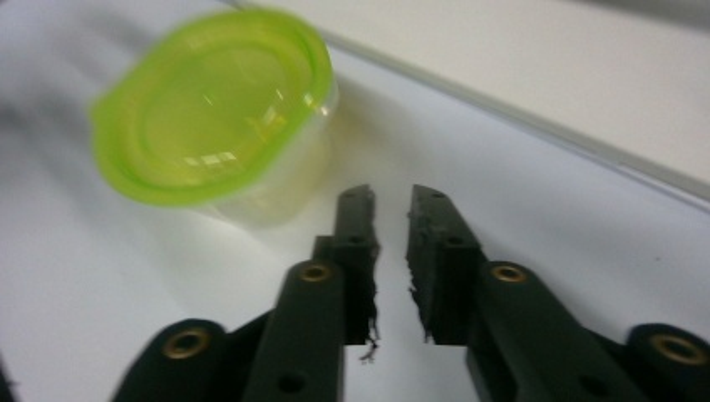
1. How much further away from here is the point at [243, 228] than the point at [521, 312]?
13.3 centimetres
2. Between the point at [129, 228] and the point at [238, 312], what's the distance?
9.2 centimetres
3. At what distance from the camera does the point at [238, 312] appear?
17.2 centimetres
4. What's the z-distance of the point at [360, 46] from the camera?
22.0 centimetres
